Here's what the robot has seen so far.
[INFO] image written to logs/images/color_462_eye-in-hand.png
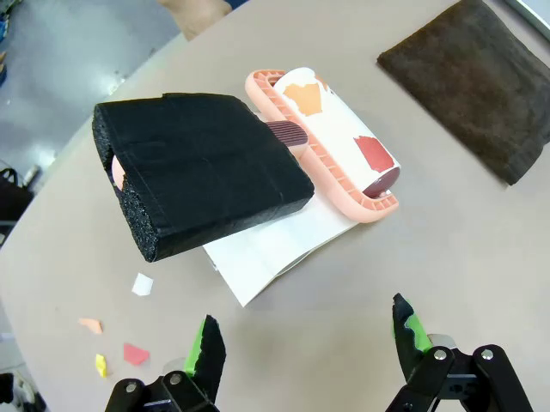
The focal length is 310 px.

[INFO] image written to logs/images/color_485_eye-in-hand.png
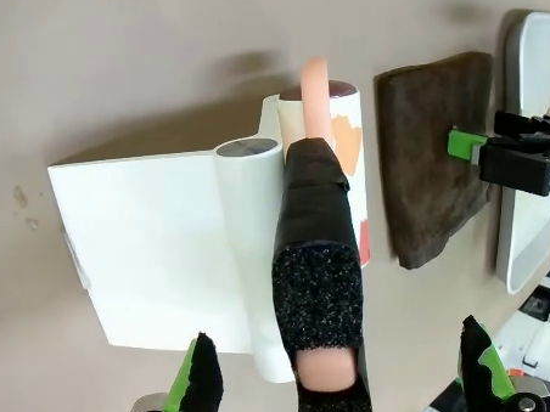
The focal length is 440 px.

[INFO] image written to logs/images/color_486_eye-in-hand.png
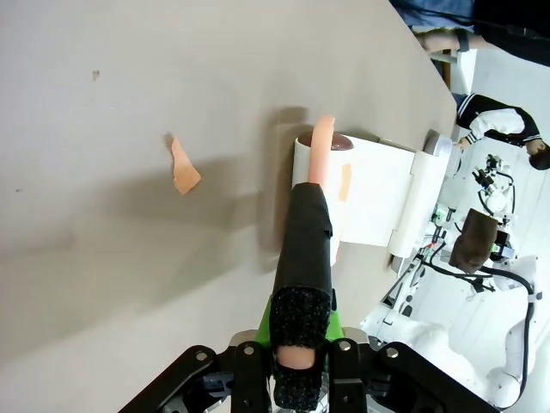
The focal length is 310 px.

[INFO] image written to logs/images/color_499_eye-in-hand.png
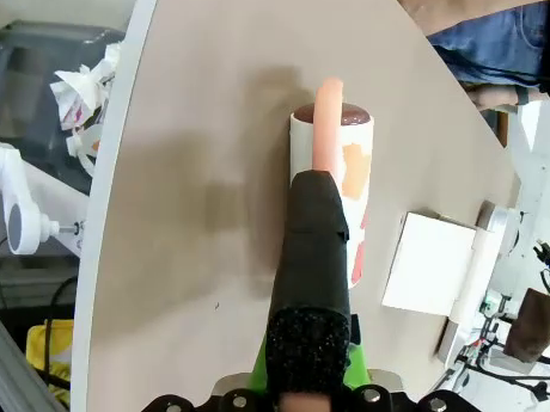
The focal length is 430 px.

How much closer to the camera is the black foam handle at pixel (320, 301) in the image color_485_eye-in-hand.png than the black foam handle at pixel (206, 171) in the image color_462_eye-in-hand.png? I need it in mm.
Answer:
33 millimetres
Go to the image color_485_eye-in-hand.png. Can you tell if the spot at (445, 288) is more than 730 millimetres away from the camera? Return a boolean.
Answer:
false
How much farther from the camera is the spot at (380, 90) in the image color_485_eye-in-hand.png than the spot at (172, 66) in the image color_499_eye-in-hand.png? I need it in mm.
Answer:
137 millimetres
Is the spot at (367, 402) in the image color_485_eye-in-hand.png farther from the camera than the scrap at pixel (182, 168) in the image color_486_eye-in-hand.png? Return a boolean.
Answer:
false
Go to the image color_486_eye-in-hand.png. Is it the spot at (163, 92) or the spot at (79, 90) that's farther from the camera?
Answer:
the spot at (163, 92)
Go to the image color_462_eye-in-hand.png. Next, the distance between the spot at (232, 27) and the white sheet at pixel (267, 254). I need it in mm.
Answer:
256 millimetres
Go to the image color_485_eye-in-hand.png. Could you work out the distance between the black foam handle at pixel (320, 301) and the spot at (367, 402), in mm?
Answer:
39 millimetres
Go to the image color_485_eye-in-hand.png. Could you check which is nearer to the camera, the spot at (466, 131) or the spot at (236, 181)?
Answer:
the spot at (236, 181)
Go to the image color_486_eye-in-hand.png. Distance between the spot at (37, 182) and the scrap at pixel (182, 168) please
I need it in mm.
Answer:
76 millimetres
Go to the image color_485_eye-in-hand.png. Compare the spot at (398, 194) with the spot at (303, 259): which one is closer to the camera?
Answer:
the spot at (303, 259)
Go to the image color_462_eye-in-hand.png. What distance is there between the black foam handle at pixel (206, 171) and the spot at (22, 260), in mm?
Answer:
352 millimetres
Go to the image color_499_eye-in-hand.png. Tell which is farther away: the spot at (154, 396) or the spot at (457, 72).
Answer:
the spot at (457, 72)
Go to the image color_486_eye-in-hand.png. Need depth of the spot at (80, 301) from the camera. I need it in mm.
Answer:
132 millimetres
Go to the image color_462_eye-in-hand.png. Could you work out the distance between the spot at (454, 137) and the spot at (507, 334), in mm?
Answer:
178 millimetres
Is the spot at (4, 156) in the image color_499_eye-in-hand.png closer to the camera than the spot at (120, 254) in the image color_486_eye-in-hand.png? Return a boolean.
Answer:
false
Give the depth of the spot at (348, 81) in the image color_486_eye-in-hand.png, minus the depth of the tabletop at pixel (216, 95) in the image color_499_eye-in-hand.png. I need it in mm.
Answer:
72 millimetres
